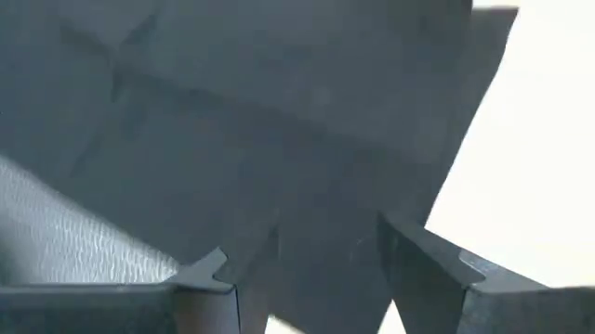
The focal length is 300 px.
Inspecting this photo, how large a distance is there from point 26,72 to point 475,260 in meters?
0.38

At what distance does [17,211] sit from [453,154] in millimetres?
338

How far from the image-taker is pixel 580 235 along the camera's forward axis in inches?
5.93

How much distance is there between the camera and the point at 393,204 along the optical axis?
17.6 centimetres

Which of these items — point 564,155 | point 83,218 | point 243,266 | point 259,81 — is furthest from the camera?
point 83,218

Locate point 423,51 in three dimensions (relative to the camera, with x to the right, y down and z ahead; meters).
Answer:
(0.078, -0.073, 0.187)

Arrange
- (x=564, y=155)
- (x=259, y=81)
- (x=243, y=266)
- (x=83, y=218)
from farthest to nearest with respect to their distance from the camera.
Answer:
1. (x=83, y=218)
2. (x=259, y=81)
3. (x=564, y=155)
4. (x=243, y=266)

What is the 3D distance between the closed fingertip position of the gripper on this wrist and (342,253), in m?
0.08

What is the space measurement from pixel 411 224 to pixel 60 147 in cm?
28.6

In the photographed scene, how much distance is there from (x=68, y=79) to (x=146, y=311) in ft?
1.01

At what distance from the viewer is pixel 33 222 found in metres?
0.25

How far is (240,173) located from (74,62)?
0.20m

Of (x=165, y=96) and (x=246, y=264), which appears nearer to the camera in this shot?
(x=246, y=264)

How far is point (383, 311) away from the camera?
0.17 meters

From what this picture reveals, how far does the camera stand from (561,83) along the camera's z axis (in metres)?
0.16

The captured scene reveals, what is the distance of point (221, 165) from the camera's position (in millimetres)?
210

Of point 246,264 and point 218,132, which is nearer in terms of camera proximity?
point 246,264

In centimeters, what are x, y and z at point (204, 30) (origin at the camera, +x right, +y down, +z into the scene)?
(-7.2, -10.8, 23.3)

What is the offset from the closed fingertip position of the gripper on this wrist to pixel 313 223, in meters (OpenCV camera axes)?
(-0.001, 0.015, 0.078)

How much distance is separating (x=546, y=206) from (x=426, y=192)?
5.9 centimetres

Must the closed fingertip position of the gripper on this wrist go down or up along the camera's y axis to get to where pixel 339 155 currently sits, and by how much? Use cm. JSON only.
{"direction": "up", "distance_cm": 2.7}

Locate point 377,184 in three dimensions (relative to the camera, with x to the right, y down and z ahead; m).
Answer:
(0.048, 0.009, 0.181)

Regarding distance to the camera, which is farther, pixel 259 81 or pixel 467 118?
pixel 259 81

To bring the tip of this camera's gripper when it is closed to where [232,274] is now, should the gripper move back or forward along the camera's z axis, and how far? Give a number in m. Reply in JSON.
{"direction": "back", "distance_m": 0.048}

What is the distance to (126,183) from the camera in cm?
22.8

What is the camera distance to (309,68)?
0.20m

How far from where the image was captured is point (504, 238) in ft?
0.52
